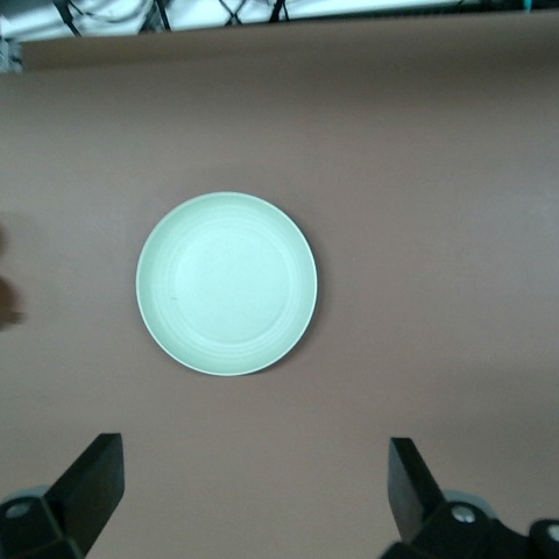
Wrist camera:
From the wrist camera view, how far is the green plate at pixel (228, 274) from the fingertips in mm? I'd put it at 424 mm.
